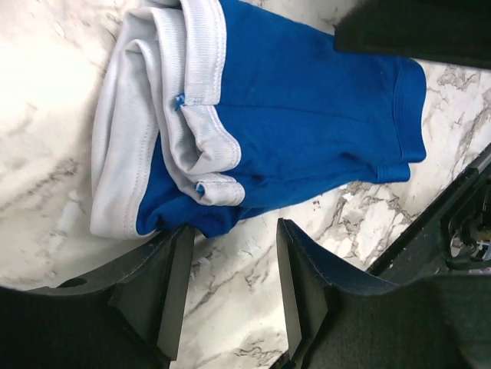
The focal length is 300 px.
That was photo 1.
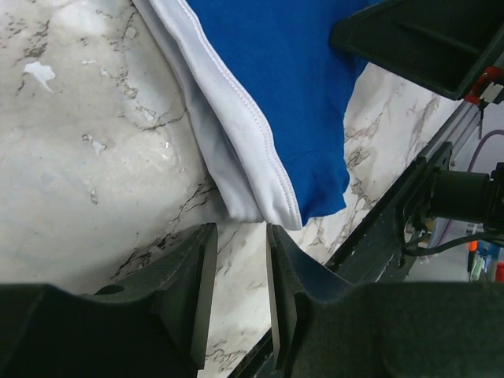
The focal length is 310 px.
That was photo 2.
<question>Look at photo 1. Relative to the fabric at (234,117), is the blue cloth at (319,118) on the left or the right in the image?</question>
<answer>right</answer>
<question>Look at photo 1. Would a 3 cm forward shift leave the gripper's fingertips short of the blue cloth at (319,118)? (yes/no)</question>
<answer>yes</answer>
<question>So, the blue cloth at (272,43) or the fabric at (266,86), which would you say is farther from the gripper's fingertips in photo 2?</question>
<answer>the blue cloth</answer>
